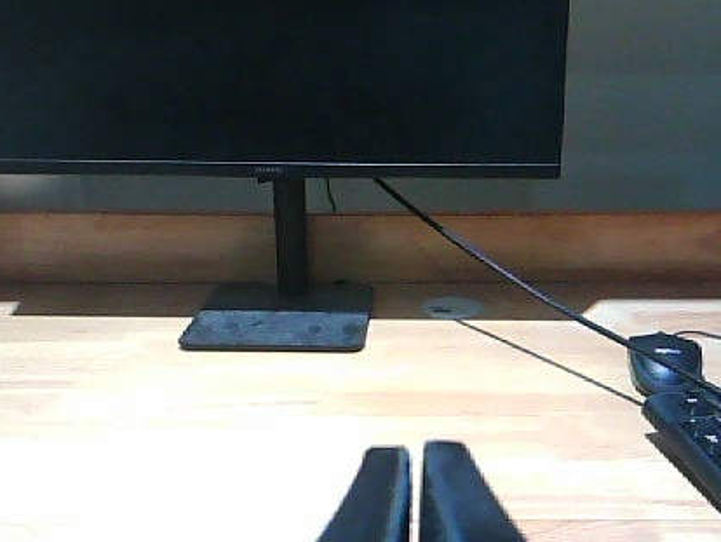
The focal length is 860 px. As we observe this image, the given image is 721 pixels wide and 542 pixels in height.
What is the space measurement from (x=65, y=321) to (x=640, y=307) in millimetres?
586

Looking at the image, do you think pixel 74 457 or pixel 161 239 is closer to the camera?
pixel 74 457

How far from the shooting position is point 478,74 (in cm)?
78.0

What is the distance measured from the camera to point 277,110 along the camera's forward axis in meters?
0.806

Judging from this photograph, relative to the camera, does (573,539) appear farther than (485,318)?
No

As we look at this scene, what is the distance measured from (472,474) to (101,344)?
76.1 centimetres

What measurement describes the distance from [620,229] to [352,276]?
309mm

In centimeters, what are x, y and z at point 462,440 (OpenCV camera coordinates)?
(7.6, 12.6, 63.0)

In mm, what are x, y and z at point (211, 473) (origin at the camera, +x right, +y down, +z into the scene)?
(-101, 139, 594)

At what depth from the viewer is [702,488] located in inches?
21.97

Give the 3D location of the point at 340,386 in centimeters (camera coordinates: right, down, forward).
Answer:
(-1.6, 9.7, 72.1)

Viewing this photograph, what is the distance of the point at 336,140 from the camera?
0.813 m

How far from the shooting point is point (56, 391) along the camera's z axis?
721mm

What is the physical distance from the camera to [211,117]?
2.654 feet

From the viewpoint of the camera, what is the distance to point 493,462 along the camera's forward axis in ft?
1.962

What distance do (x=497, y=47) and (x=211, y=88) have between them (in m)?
0.262

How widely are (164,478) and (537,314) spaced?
438 millimetres

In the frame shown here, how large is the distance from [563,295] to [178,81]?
1.490 ft

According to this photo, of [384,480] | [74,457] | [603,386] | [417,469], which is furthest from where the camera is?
[603,386]

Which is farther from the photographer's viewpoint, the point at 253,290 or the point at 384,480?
the point at 253,290

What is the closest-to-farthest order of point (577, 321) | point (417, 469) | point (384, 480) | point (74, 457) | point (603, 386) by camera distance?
point (384, 480) → point (417, 469) → point (74, 457) → point (603, 386) → point (577, 321)

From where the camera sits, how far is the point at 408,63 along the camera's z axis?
78.2 cm

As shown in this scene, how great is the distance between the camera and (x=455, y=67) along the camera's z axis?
780mm
